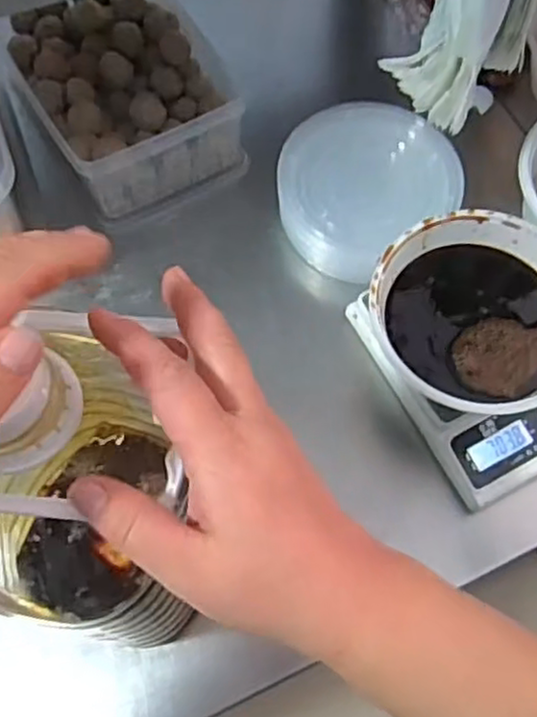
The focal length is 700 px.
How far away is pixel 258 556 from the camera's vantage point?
0.250 meters

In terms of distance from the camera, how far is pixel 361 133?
688mm

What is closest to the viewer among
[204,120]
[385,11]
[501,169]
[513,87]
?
[204,120]

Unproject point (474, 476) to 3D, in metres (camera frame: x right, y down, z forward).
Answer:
(0.168, 0.096, 0.558)

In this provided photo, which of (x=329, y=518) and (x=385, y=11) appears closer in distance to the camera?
(x=329, y=518)

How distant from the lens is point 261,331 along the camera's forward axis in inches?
25.96

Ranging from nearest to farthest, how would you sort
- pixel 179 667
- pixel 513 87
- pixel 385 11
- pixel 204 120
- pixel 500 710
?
1. pixel 500 710
2. pixel 179 667
3. pixel 204 120
4. pixel 513 87
5. pixel 385 11

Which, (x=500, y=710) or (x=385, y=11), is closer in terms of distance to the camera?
(x=500, y=710)

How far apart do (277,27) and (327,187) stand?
41.7 cm

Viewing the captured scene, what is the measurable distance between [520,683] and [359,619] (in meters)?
0.063

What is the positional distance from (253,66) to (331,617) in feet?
2.949

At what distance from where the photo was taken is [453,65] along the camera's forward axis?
522 mm

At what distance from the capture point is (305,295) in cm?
67.0

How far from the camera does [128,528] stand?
0.258 m

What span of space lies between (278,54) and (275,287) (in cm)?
47.3

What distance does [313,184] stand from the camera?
67.1 cm

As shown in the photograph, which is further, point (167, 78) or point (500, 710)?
point (167, 78)

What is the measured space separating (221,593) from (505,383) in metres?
0.341

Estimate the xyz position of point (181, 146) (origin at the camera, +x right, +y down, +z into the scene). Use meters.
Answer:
(-0.080, -0.198, 0.668)

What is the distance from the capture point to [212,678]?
1.753ft

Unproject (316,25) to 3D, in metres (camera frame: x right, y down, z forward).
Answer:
(0.068, -0.451, 0.962)

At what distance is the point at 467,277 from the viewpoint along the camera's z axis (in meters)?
0.916

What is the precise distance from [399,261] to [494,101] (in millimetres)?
355
